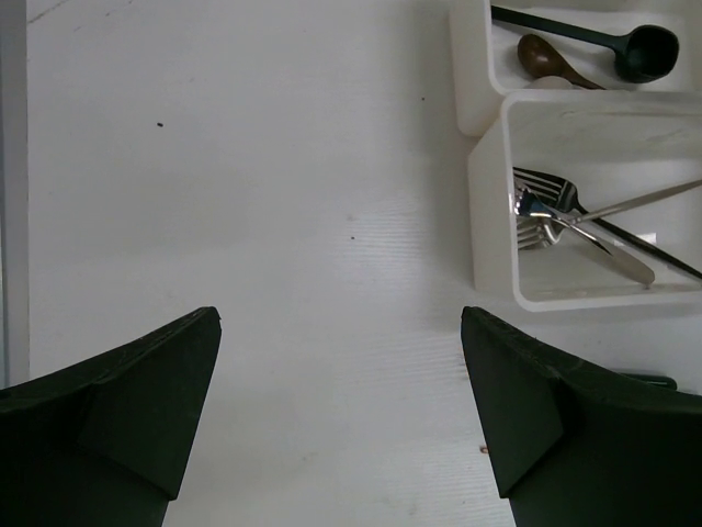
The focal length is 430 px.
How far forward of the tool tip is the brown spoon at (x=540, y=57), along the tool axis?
29.0 cm
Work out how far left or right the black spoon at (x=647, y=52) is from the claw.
26.8 cm to the right
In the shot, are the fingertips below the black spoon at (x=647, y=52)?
yes
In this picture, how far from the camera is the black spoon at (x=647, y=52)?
37.7 cm
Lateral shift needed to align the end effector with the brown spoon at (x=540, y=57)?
16.7 cm to the right
